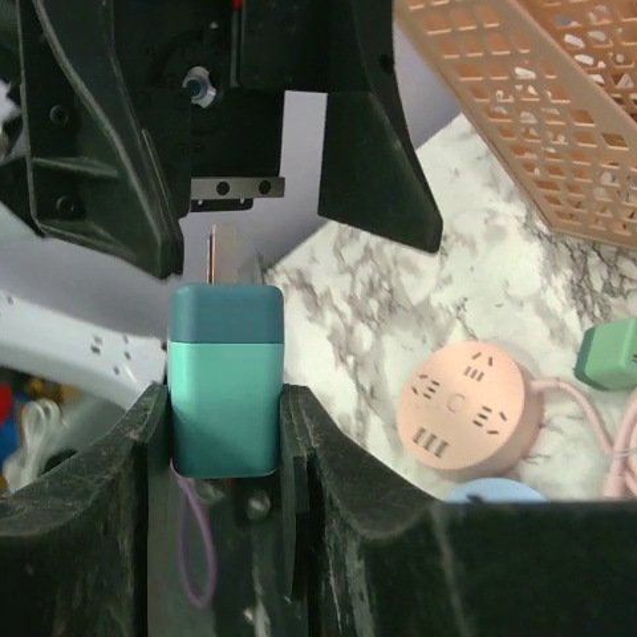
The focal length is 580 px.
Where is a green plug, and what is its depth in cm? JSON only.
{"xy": [623, 344], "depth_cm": 36.5}
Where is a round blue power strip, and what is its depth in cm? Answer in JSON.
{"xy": [486, 485], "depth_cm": 39.7}
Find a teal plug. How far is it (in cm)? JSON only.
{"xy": [227, 317], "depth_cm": 13.0}
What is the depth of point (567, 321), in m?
0.44
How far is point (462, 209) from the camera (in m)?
0.58
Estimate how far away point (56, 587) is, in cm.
5.4
